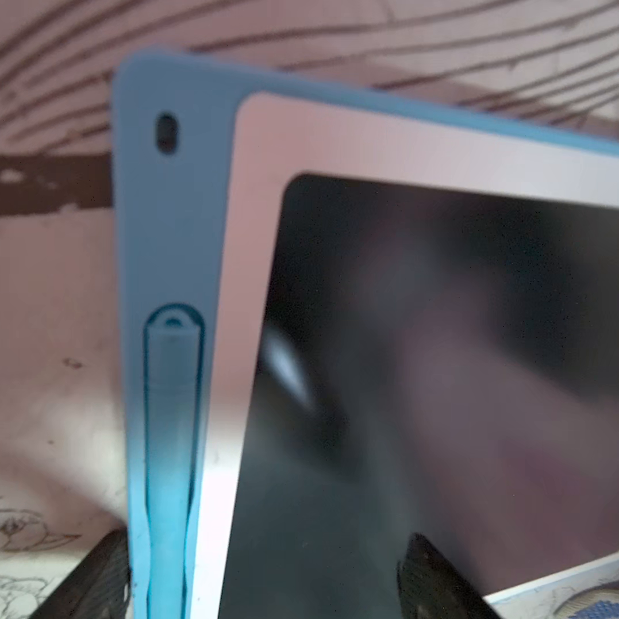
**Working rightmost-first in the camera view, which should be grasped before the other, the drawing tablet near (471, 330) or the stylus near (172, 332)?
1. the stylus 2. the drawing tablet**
2

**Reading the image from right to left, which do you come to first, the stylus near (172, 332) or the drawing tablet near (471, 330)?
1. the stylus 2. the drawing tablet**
2

